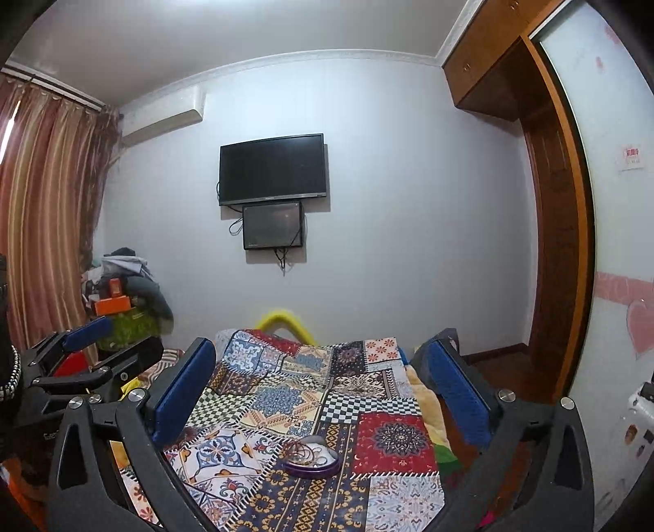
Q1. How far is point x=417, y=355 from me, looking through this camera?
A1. The depth is 61.7 inches.

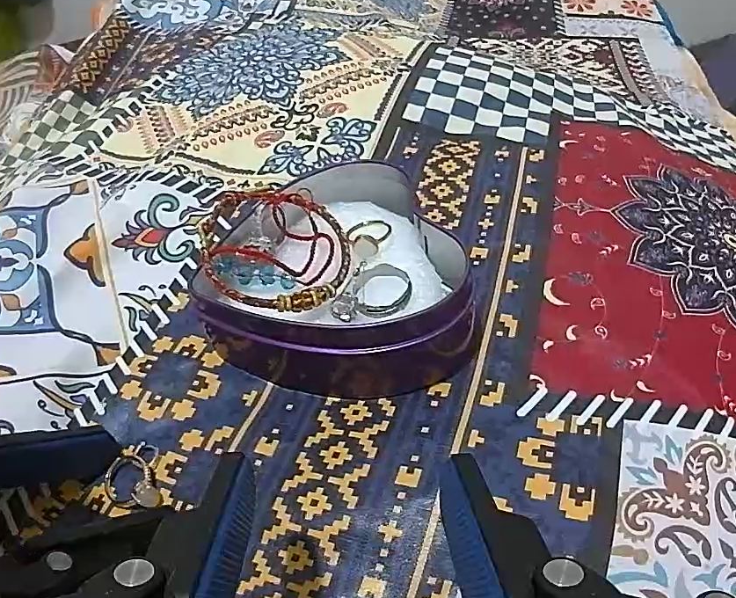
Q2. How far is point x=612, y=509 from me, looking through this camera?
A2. The depth is 5.5 inches.

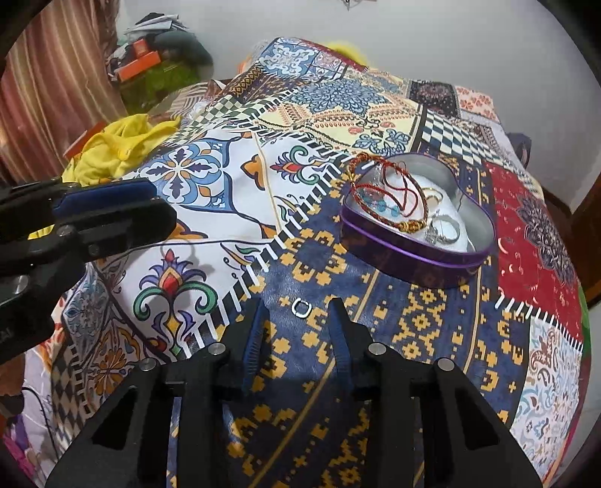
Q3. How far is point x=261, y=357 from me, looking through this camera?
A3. The depth is 4.3 inches.

